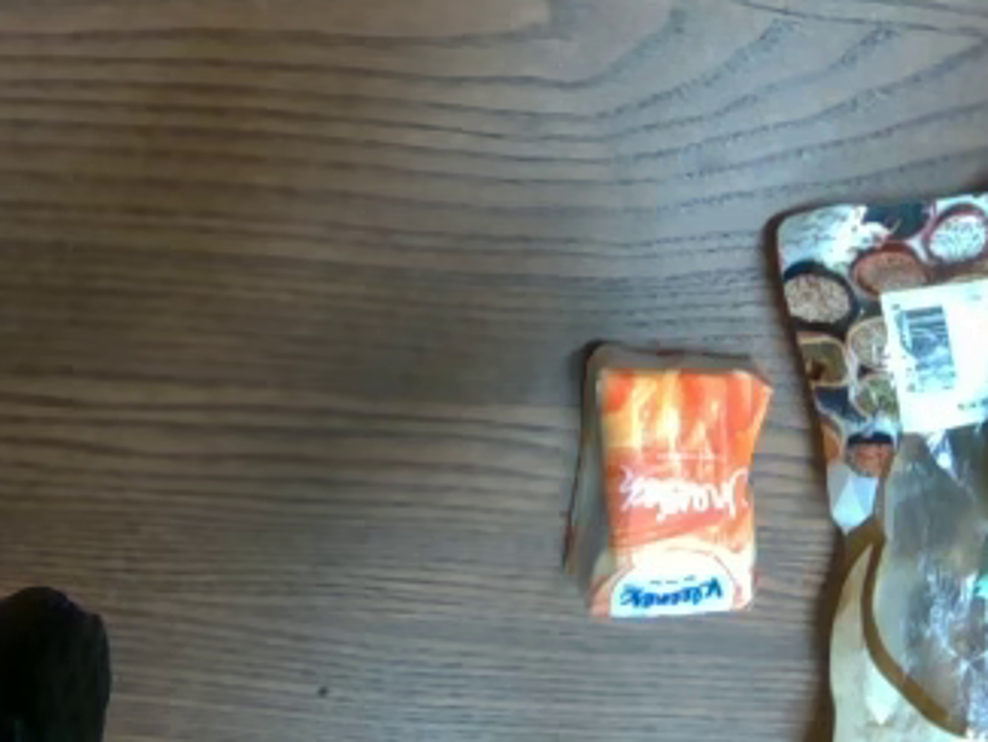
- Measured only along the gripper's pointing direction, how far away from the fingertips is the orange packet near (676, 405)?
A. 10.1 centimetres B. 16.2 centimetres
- B
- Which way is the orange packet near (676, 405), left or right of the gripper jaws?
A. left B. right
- B
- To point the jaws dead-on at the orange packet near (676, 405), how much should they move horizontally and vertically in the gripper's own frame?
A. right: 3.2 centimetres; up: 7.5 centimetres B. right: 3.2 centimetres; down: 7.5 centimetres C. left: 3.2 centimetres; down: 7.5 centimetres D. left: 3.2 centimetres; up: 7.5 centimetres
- B
